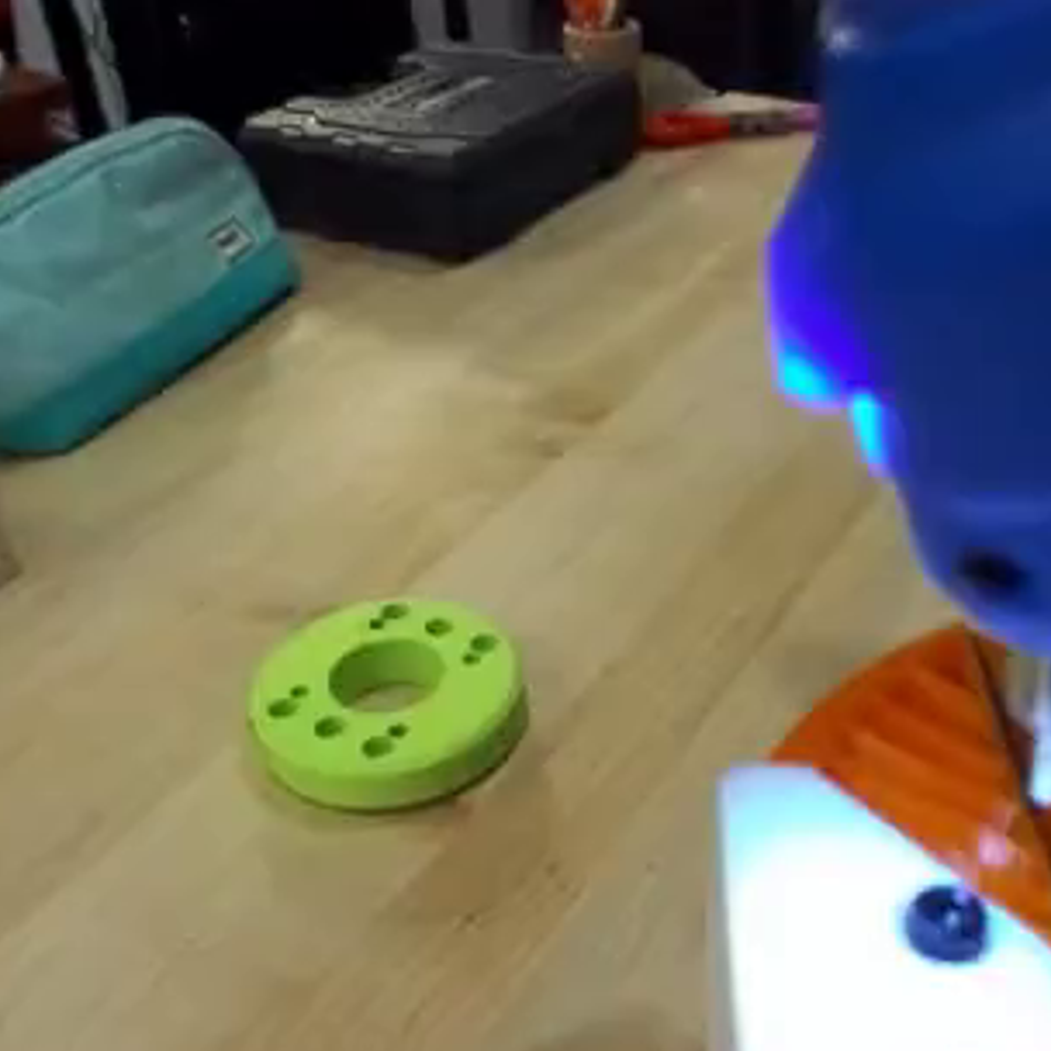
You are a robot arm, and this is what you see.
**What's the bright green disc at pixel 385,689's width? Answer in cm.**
approx. 8.8cm

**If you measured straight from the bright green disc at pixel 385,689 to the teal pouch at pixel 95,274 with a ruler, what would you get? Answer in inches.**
approx. 11.5in

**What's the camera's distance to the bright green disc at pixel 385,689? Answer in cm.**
approx. 43.6cm

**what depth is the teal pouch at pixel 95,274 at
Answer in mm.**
approx. 587mm

